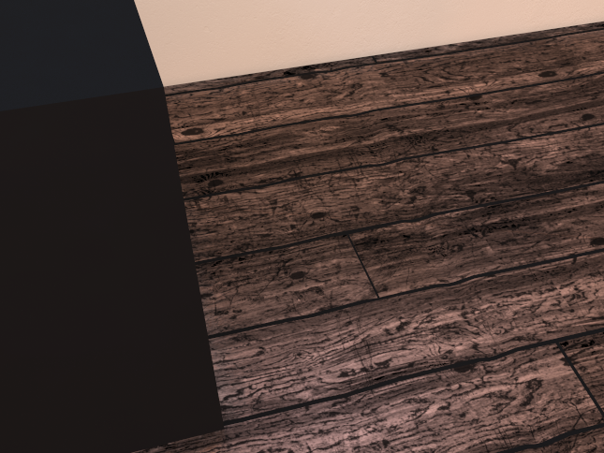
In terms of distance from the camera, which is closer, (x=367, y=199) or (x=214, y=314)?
(x=214, y=314)

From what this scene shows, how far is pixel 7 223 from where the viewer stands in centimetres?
96

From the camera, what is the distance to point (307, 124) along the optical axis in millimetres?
2129

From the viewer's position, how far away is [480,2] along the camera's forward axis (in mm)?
2316

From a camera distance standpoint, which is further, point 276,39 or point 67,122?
point 276,39

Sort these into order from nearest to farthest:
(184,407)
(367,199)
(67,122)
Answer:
(67,122) → (184,407) → (367,199)

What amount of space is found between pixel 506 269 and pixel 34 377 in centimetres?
101

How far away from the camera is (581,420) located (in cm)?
151

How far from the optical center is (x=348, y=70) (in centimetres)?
230

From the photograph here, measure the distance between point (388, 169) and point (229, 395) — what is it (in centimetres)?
72

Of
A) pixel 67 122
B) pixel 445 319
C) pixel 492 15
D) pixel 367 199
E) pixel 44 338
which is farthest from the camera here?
pixel 492 15

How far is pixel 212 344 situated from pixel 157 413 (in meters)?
0.26

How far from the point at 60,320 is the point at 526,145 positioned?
4.39ft

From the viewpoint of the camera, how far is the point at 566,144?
2073mm

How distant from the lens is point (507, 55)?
92.9 inches

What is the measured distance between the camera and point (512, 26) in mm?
2416

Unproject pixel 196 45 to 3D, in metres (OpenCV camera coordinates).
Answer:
(-0.27, -0.46, 2.17)

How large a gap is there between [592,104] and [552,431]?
1.04m

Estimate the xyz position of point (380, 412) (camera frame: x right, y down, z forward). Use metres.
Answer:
(0.15, 0.35, 1.53)

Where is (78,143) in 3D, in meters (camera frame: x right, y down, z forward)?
(-0.24, -0.09, 0.90)

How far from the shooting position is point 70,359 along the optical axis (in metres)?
1.20

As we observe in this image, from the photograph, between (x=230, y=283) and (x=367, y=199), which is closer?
(x=230, y=283)

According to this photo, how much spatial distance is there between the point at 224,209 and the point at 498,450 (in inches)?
32.1
